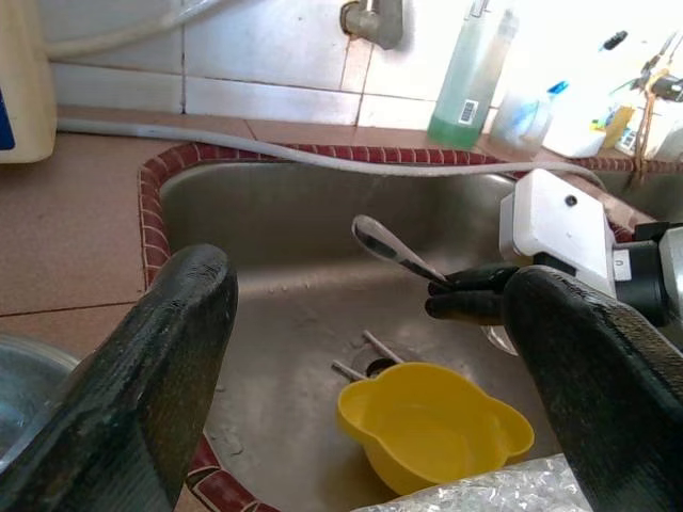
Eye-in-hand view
Input: Looking at this photo, is the surface at (89, 221) or the surface at (210, 200) farther from where the picture was taken?
1. the surface at (89, 221)
2. the surface at (210, 200)
Output: 2
Input: Which object, the surface at (337, 133) or the yellow bowl seen at (433, 429), has more distance to the camera?
1. the yellow bowl seen at (433, 429)
2. the surface at (337, 133)
Output: 2
Input: What's the camera's distance to the surface at (458, 31)?
1. 305.8 centimeters
2. 167.7 centimeters
3. 50.4 centimeters
4. 91.9 centimeters
Output: 3
Input: How far does the surface at (497, 488) lie from the point of view of this shot?
1. 52.8 centimeters
2. 26.5 centimeters
3. 105.4 centimeters
4. 13.3 centimeters
Output: 4
Input: What distance is the surface at (570, 382) from the camera at?
1. 27.6 centimeters
2. 14.7 centimeters
3. 7.8 centimeters
4. 52.1 centimeters
Output: 3
Input: Work out how far the surface at (480, 157) is from the camera's viewpoint.
1. 79.5 centimeters
2. 34.5 centimeters
3. 120.7 centimeters
4. 52.4 centimeters
Output: 4
